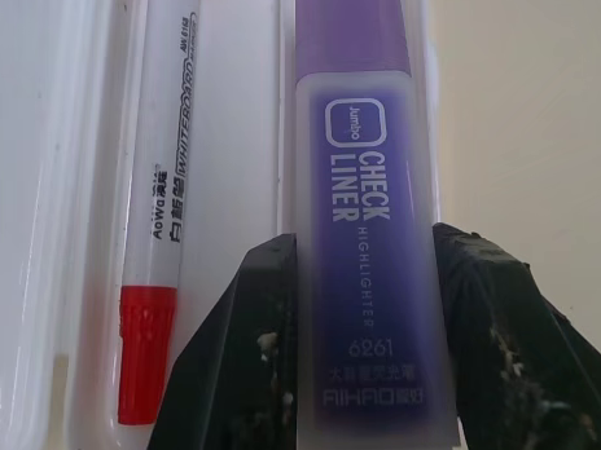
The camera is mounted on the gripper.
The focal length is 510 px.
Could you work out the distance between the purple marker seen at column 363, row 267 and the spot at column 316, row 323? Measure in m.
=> That's roughly 0.012 m.
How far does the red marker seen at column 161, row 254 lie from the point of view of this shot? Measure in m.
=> It's about 0.138 m away.
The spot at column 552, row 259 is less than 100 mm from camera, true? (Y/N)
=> N.
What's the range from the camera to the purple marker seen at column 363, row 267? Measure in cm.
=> About 8.3 cm from the camera.
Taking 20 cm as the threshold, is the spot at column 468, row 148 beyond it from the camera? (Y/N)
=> N.
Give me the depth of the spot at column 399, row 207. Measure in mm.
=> I'd estimate 87 mm.
